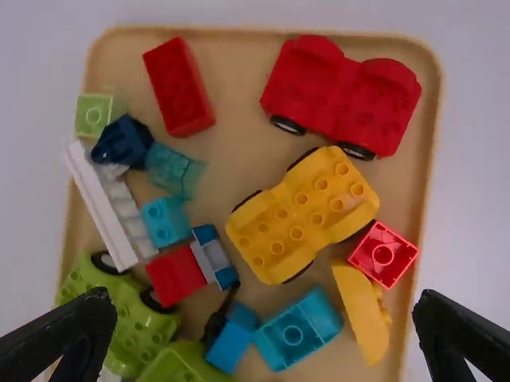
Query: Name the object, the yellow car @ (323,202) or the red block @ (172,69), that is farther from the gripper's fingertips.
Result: The red block
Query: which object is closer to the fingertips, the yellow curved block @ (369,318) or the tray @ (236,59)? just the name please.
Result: The yellow curved block
